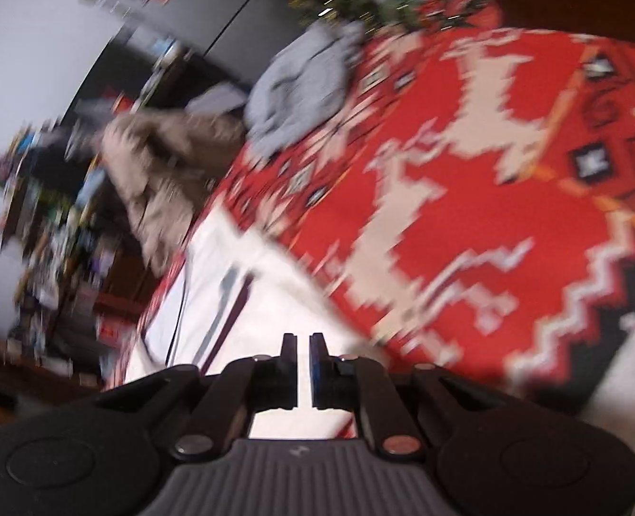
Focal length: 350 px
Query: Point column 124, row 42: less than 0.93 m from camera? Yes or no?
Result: No.
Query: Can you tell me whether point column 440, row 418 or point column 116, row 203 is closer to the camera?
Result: Point column 440, row 418.
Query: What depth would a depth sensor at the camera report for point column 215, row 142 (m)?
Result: 1.165 m.
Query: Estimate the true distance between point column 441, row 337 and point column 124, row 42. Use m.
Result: 2.157 m.
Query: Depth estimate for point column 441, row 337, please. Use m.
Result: 0.136 m.
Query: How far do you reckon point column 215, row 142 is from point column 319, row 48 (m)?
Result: 0.949 m.
